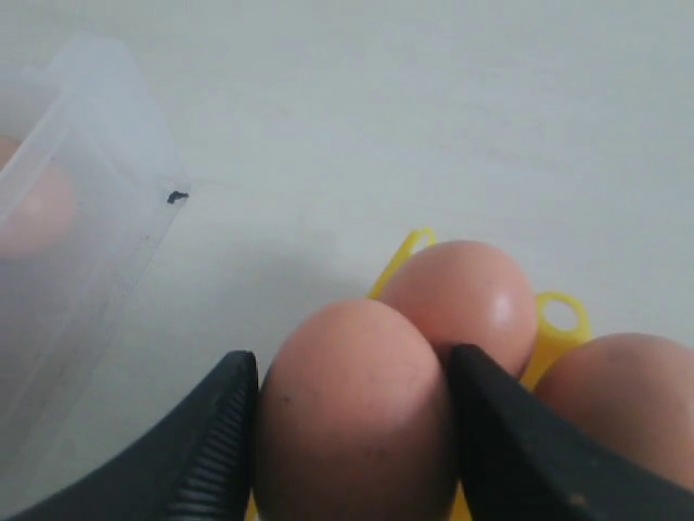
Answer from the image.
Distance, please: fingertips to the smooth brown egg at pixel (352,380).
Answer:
Around 2.8 centimetres.
